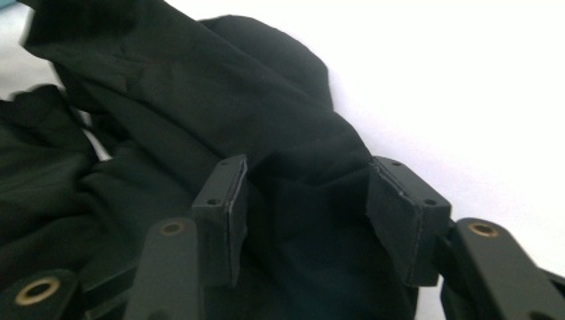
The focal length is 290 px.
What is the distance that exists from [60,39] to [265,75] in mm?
151

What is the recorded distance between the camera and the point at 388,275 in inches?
3.86

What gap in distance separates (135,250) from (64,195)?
0.223ft

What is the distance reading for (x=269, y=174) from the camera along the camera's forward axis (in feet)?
0.466

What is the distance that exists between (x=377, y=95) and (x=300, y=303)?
0.147 metres

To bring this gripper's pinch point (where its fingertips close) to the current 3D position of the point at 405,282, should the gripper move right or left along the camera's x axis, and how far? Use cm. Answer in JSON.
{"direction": "right", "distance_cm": 2.4}

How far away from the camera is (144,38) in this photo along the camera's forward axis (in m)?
0.200

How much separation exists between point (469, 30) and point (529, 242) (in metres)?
0.183

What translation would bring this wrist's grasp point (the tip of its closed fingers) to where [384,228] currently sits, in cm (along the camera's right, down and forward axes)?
(2.2, 1.5, -2.4)

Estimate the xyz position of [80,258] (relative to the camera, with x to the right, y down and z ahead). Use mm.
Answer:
(-94, 46, 134)

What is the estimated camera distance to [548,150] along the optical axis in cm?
16.2

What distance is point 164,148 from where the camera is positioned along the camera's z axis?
0.542 feet

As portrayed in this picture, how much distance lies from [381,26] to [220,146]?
182mm

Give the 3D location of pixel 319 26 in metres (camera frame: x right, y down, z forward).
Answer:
(0.032, -0.116, 0.252)

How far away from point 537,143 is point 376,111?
9.1cm

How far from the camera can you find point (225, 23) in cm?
21.2

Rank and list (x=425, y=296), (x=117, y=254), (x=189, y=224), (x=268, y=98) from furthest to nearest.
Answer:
(x=268, y=98), (x=117, y=254), (x=425, y=296), (x=189, y=224)

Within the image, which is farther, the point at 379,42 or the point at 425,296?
the point at 379,42

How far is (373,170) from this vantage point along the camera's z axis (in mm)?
97

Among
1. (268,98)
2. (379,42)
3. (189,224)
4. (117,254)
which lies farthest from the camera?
(379,42)

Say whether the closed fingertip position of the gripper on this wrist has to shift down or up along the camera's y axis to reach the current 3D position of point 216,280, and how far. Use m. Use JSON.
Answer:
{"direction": "down", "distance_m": 0.024}

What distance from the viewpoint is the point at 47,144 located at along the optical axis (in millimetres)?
188

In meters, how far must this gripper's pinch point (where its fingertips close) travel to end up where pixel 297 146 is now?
0.040

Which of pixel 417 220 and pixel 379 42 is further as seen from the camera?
pixel 379 42

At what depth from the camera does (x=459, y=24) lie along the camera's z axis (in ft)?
0.796

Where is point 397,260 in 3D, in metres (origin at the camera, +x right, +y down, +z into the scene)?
(0.032, 0.028, 0.080)

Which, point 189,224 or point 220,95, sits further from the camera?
point 220,95
